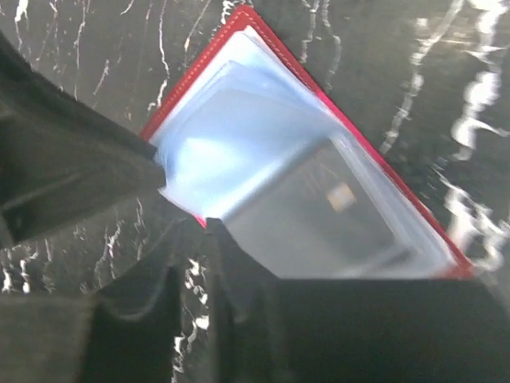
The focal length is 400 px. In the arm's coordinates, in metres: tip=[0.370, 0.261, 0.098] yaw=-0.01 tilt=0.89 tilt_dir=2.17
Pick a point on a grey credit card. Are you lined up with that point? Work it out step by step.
Grey credit card: at (310, 228)
Where the gripper would land if lowered vertically: (259, 189)
Error right in the picture ≈ 0.028 m
Error up in the picture ≈ -0.015 m
Picture right, in the arm's axes = (cos(yaw), sin(yaw)) = (cos(-0.01), sin(-0.01)) = (1.000, -0.010)
Picture up, in the arm's axes = (-sin(yaw), cos(yaw)) = (0.010, 1.000)
Move = error right × picture right + error up × picture up = 0.028 × (1.000, -0.010) + (-0.015) × (0.010, 1.000) = (0.028, -0.015) m
New position = tip + move = (0.370, 0.261) + (0.028, -0.015) = (0.398, 0.246) m
Length of the move = √(0.028² + (-0.015)²) = 0.032 m
Lined up (within 0.02 m)? 0.032 ≥ 0.02, so no
